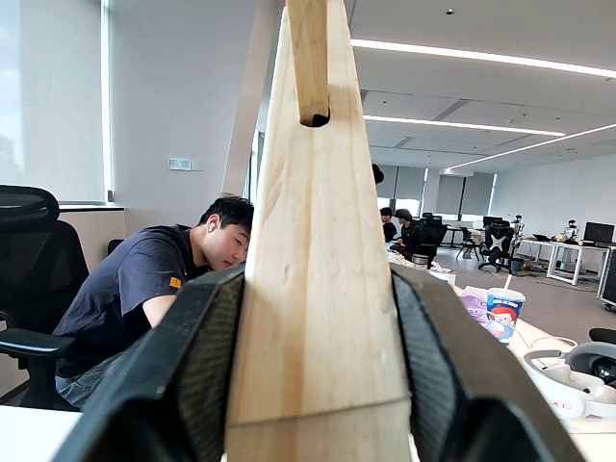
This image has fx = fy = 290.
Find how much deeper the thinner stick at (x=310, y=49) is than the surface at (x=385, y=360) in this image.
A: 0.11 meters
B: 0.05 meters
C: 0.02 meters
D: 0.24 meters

C

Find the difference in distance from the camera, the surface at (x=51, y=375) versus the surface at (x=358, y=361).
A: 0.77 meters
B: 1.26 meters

A

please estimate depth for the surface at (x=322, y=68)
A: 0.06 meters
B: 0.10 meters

B

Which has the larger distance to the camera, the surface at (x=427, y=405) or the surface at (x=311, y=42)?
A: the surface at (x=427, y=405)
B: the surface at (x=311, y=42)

B

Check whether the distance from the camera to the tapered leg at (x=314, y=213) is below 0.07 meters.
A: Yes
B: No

B

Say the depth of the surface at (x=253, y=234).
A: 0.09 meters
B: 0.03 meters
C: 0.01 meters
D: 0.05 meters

A

